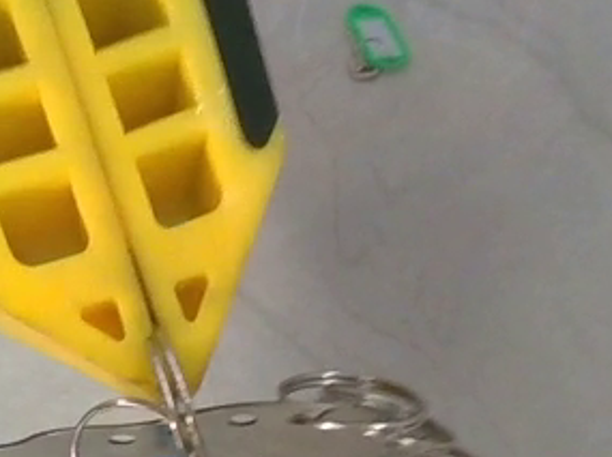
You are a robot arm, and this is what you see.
The point at (117,340) and the point at (587,7): how much farther off is the second one? 347 mm, approximately.
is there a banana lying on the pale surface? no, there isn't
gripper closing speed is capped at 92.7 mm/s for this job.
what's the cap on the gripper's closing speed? 92.7 mm/s
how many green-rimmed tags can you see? just one
What's the 3D distance the point at (344,267) to the little green tag seen at (376,41)? approx 134 mm
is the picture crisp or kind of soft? it's kind of soft and a bit blurry, with little fine detail.
